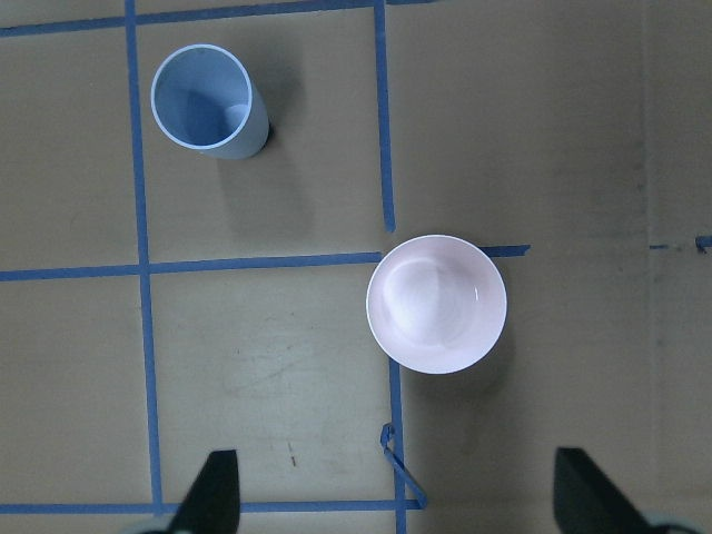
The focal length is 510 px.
1. How far is the surface at column 141, row 361 from me, looking through this camera? No need to be exact.
around 0.51 m
2. How far is the pale pink bowl at column 435, row 304 from me, looking through this camera? No need to be exact.
around 0.48 m
3. How far is the surface at column 277, row 29 from me, looking through this camera? No need to be exact.
around 0.49 m
4. How far is the surface at column 171, row 101 from me, looking through this camera? No need to be exact.
around 0.43 m
5. How far is the surface at column 643, row 94 from me, looking through this camera? No need to be exact.
around 0.47 m
6. How far is the surface at column 184, row 294 from me, looking through this camera? No need to be exact.
around 0.50 m
7. For this image, determine the depth of the surface at column 193, row 112. No need to be exact.
around 0.46 m
8. How far is the surface at column 472, row 503 from where the picture was taken? No need to be exact.
around 0.49 m
